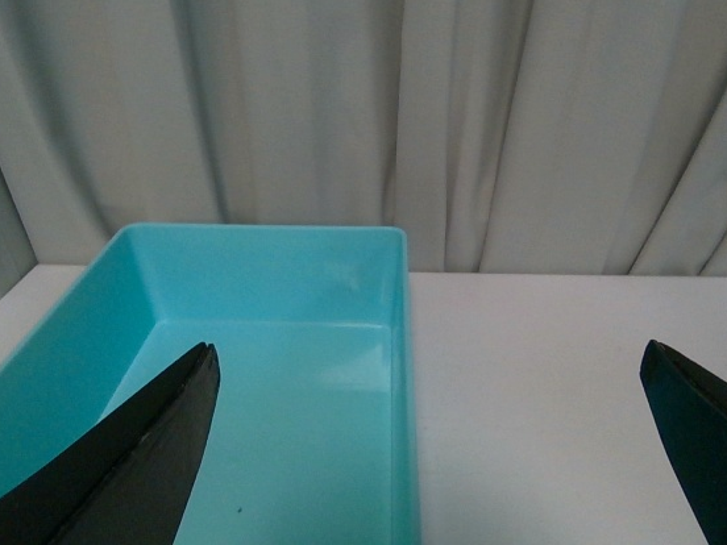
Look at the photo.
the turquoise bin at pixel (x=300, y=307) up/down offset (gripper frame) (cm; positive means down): 22.5
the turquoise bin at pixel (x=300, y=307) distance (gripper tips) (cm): 38.5
